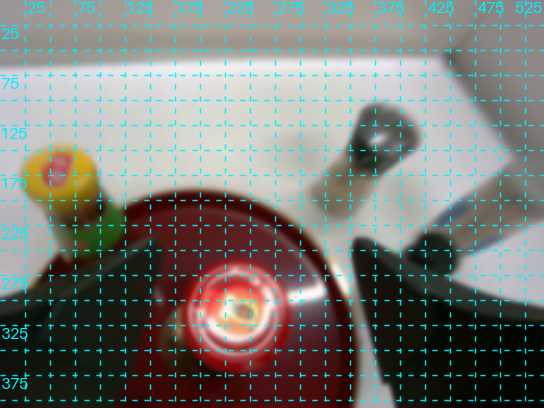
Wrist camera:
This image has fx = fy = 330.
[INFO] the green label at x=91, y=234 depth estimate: 18.7 centimeters
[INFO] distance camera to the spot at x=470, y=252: 36.7 centimeters
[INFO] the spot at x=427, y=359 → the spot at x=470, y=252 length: 34.4 centimeters
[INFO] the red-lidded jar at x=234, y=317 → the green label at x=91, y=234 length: 9.4 centimeters
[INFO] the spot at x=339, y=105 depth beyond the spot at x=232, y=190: 10.6 centimeters
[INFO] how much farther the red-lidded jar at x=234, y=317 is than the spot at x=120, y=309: 8.3 centimeters
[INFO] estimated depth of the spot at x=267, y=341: 19.3 centimeters
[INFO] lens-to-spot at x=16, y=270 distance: 31.0 centimeters
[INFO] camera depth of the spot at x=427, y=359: 8.0 centimeters
